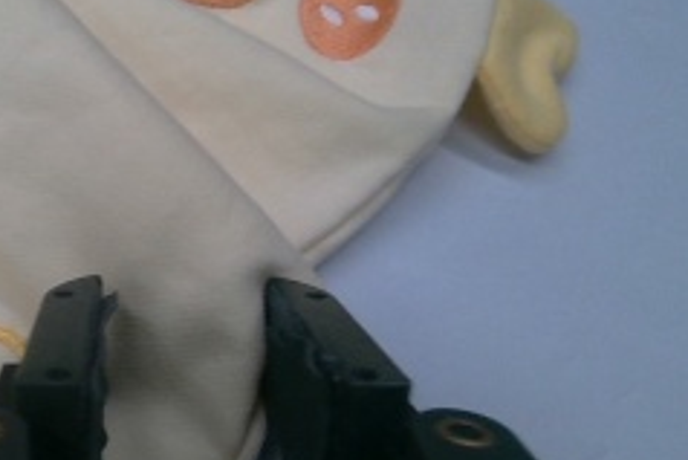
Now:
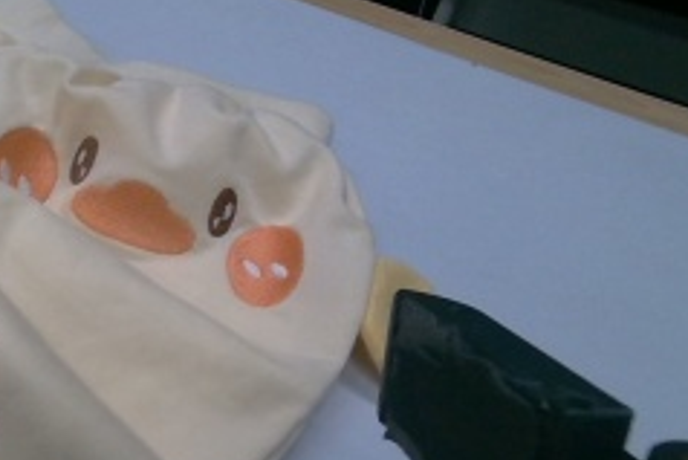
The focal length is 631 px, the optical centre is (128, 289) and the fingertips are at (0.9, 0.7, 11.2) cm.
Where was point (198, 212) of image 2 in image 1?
out of view
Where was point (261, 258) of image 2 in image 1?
[343, 2]
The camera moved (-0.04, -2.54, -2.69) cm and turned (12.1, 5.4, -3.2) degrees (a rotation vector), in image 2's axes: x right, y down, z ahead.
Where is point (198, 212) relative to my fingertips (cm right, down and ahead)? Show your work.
Same point in image 1: out of view, so can't triangulate
Depth ≈ 20.4 cm
Right of the camera = (x - centre x) · depth / focal length = (198 - 128) · 20.4 / 631 = 2.3 cm
Down from the camera = (y - centre y) · depth / focal length = (212 - 289) · 20.4 / 631 = -2.5 cm
From the fingertips = (right, down, depth) - fingertips = (2.3, -2.5, 20.4) - (0.9, 0.7, 11.2) = (1.4, -3.2, 9.2) cm
Between the fingers? no
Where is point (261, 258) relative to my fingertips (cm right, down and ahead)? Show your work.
Same point in image 1: (343, 2)
Lens distortion: small
With the camera's turn undone = (343, 2) rotated by (-12.1, -5.4, 3.2) degrees = (277, 165)
Parallax in y = 165 - 258 = -93 px
Pixels from centre = 165 - 289 = -124 px
Depth = (focal length · move down - pixels from centre · move ahead) / parallax = (631 · (-2.54) - (-124) · (-2.69)) / (-93) = (-1602.74 - 333.56) / (-93) = -1936.3 / (-93) = 20.8 cm
Right of the camera = (x - centre x) · depth / focal length = (261 - 128) · 20.8 / 631 = 4.4 cm
Down from the camera = (y - centre y) · depth / focal length = (258 - 289) · 20.8 / 631 = -1.0 cm
From the fingertips = (right, down, depth) - fingertips = (4.4, -1.0, 20.8) - (0.9, 0.7, 11.2) = (3.5, -1.7, 9.6) cm
Between the fingers? no
